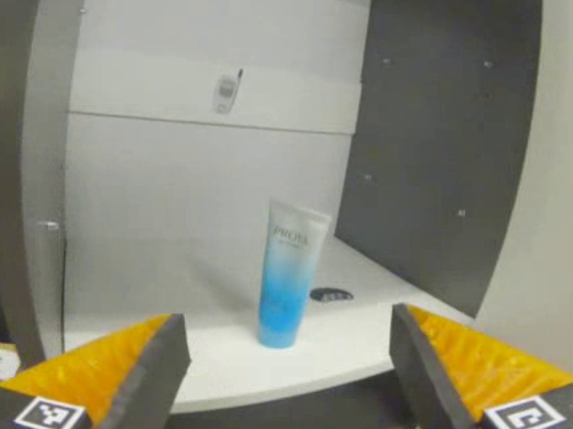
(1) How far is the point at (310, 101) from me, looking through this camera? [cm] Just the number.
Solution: 53.1
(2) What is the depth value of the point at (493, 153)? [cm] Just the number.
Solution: 37.3
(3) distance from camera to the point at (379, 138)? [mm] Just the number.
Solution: 529
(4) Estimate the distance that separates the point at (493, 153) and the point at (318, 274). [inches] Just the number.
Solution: 9.8
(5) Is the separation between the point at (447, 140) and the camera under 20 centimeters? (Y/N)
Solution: N
